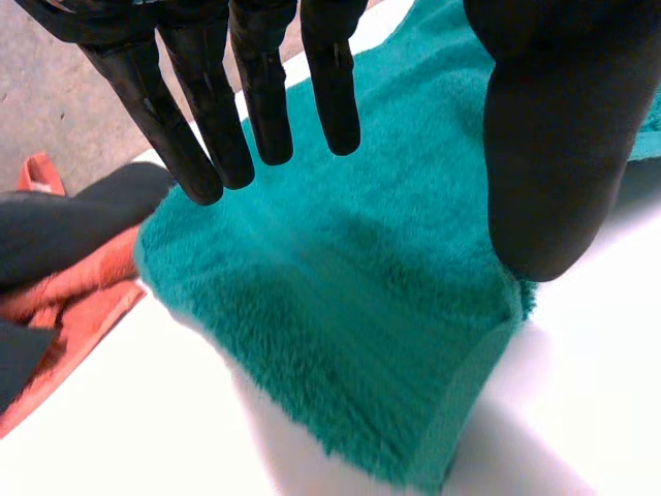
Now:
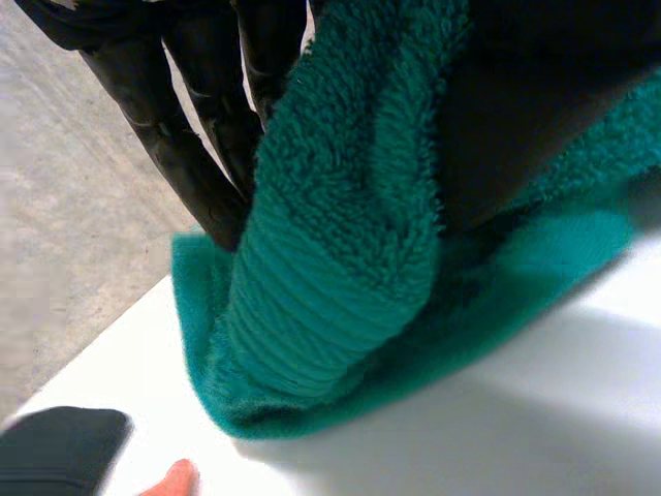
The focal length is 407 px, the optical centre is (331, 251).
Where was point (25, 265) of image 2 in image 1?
[97, 89]
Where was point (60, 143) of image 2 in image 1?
out of view
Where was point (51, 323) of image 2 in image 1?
[111, 136]
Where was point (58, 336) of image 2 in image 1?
[115, 146]
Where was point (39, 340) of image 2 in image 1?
[102, 146]
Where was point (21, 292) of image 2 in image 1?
[93, 109]
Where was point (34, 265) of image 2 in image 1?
[103, 91]
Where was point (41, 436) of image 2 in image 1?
[142, 171]
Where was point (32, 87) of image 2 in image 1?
out of view
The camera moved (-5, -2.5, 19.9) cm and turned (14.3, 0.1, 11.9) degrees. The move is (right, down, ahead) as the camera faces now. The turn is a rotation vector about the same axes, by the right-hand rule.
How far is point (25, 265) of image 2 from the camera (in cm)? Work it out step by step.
Same point in image 1: (97, 89)
Lens distortion: small
Corrected for the turn = (97, 89) rotated by (-14.3, -0.1, -11.9) degrees = (91, 245)
Disparity in x = 91 - 25 = 66 px
Pixels from centre = 91 - 331 = -240 px
Depth = (focal length · move right - pixels from centre · move ahead) / disparity = (407 · (-5) - (-240) · 19.9) / 66 = (-2035 - (-4776)) / 66 = 2741 / 66 = 41.5 cm
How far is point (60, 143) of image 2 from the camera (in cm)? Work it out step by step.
Same point in image 1: out of view, so can't triangulate
Depth ≈ 43.7 cm
